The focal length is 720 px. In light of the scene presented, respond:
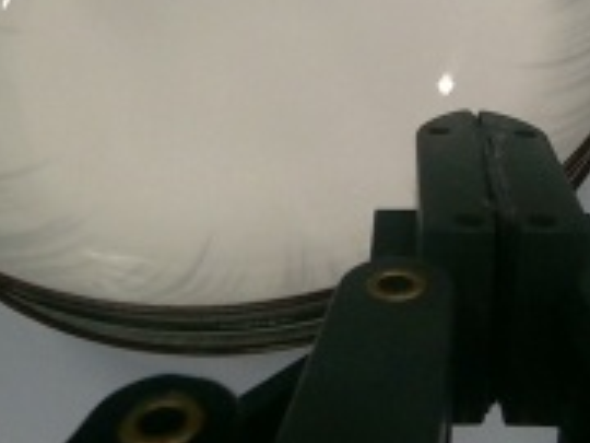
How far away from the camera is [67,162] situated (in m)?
0.193

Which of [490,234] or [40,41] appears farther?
[40,41]

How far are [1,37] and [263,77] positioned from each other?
7.2cm

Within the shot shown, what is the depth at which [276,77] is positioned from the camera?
20.0cm

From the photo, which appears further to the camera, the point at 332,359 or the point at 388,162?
the point at 388,162

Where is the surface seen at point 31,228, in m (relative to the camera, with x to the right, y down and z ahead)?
(-0.060, 0.001, 0.178)

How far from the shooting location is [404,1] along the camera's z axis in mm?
207

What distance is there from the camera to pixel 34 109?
0.657ft

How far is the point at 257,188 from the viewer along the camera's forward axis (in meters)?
0.183

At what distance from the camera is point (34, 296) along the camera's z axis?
0.126 meters

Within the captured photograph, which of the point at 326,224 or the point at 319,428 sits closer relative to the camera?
the point at 319,428

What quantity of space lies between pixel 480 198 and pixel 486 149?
0.050 feet

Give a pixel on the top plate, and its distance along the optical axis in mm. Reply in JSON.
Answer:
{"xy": [221, 41], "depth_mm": 209}

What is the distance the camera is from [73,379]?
0.170 meters

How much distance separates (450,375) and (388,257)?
0.019m

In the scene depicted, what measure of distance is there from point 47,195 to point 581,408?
0.483ft

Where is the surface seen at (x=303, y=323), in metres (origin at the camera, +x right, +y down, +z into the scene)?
(0.002, 0.018, 0.130)

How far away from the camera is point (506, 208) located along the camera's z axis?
81mm
